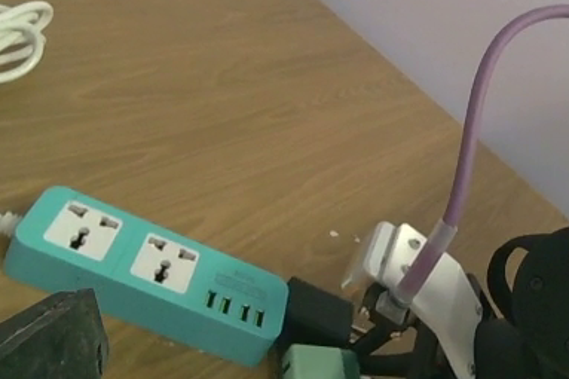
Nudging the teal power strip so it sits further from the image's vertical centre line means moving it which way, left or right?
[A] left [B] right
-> [A] left
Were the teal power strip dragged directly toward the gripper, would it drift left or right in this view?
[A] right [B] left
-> [A] right
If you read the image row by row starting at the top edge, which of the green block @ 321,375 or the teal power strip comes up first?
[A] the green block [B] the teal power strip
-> [B] the teal power strip
